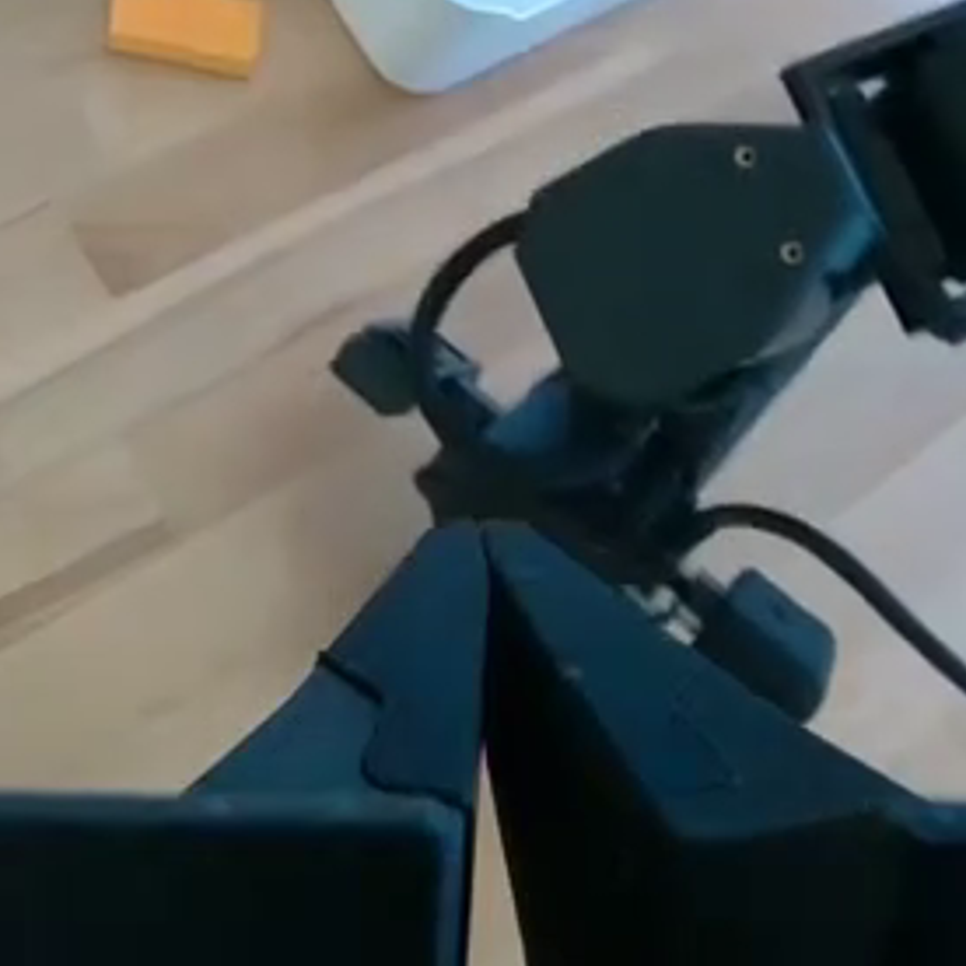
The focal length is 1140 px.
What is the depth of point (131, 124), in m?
0.465
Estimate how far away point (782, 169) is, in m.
0.259
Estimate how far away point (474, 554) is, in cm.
9.8
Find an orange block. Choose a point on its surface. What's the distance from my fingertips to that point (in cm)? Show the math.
Where the fingertips would meet: pixel (476, 585), depth ≈ 11.0 cm
Orange block: pixel (194, 26), depth ≈ 47.2 cm
Forward = object depth - fingertip depth = 47.2 - 11.0 = 36.2 cm
Right of the fingertips ≈ -8.4 cm
Down from the fingertips ≈ -17.0 cm
Total distance = sqrt(forward^2 + right^2 + down^2) = sqrt(36.2^2 + (-8.4)^2 + (-17.0)^2) = 40.9 cm
